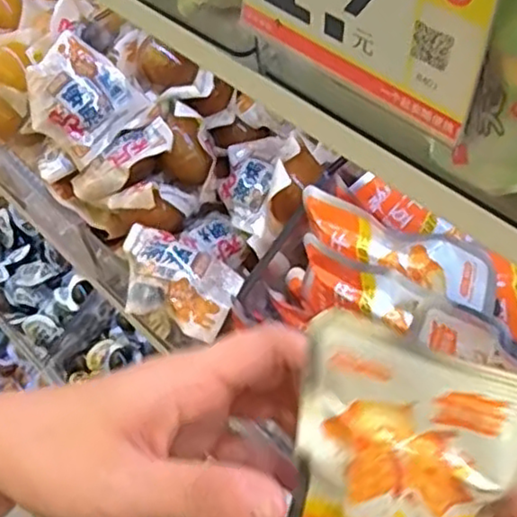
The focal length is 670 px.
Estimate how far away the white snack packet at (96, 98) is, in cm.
42.5
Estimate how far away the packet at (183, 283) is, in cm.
36.6
